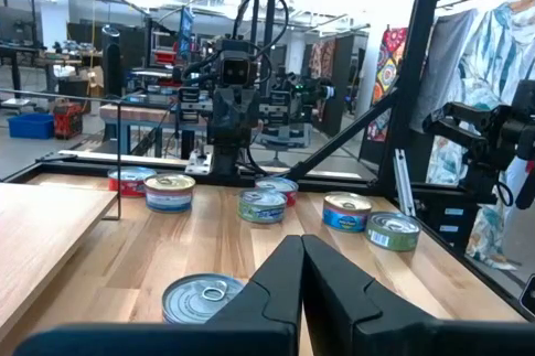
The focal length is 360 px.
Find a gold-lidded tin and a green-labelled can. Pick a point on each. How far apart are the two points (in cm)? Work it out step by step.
Gold-lidded tin: at (346, 205), depth: about 60.8 cm
Green-labelled can: at (393, 227), depth: about 56.3 cm
Difference across the image: about 7.2 cm
Depth difference = 60.8 - 56.3 = 4.5 cm
Straight-line distance = sqrt(difference across the image^2 + depth difference^2) = sqrt(7.2^2 + 4.5^2) = 8.5 cm
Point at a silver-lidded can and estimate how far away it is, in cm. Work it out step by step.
Position in the image: (263, 202)
Opposite edges: (238, 206), (286, 206)
Span in the image = 286 - 238 = 48 px
Physical span: about 8.0 cm
Depth = focal length * physical span / span in the image = 360 * 8.0 / 48 = 60.0 cm
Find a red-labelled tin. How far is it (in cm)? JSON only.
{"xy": [282, 185], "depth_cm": 70.3}
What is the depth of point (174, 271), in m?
0.434
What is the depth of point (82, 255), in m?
0.446
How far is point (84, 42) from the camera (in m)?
3.855
